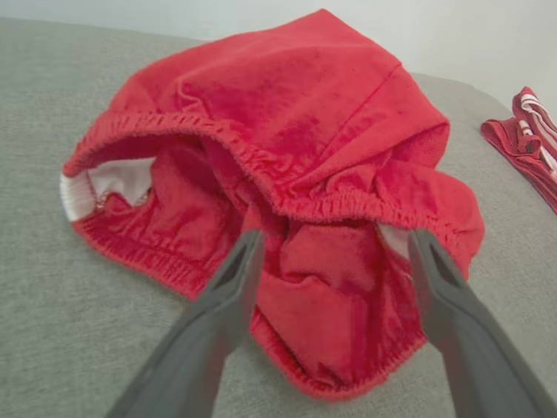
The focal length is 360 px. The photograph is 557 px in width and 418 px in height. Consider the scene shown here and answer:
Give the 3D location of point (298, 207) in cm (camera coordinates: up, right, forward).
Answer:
(0.1, 0.9, 14.8)

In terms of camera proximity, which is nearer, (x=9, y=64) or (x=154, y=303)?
(x=154, y=303)

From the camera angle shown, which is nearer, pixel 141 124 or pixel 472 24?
pixel 141 124

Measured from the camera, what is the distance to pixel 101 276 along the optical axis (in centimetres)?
15.9

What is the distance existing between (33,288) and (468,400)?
0.514ft

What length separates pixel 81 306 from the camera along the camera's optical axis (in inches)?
5.87

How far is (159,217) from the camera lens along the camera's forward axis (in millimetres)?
172

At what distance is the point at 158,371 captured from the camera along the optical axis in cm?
6.6

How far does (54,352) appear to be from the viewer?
0.136 meters

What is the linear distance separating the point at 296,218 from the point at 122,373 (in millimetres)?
87

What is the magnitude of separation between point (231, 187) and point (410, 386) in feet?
0.426

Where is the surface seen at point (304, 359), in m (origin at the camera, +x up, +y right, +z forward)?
(-0.061, 0.011, 0.142)

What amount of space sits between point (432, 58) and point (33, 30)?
0.667 metres

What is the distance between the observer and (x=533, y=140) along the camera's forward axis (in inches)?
13.52

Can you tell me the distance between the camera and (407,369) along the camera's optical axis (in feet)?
0.560

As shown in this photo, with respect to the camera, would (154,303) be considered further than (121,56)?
No

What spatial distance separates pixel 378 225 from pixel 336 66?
0.269 feet

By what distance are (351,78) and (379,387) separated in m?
0.150

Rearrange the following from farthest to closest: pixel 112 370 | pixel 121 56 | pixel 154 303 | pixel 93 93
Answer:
pixel 121 56 > pixel 93 93 > pixel 154 303 > pixel 112 370

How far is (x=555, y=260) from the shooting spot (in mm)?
281

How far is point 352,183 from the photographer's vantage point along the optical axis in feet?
0.514

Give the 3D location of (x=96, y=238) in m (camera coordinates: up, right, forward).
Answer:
(-0.012, -0.072, 0.155)

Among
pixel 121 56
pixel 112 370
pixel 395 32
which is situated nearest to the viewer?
pixel 112 370
